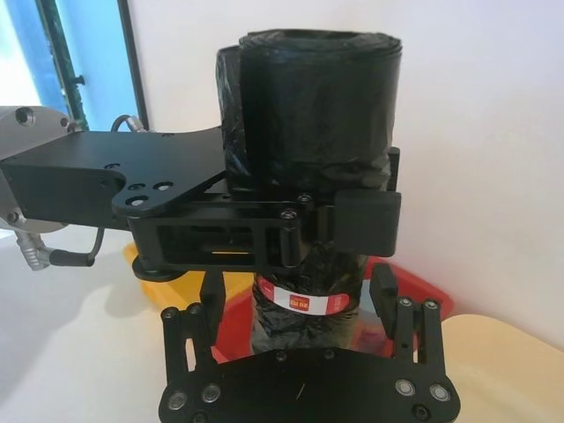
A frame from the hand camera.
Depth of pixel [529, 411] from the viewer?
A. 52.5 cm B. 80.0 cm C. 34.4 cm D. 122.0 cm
C
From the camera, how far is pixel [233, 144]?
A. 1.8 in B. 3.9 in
B
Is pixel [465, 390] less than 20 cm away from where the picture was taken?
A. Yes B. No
B
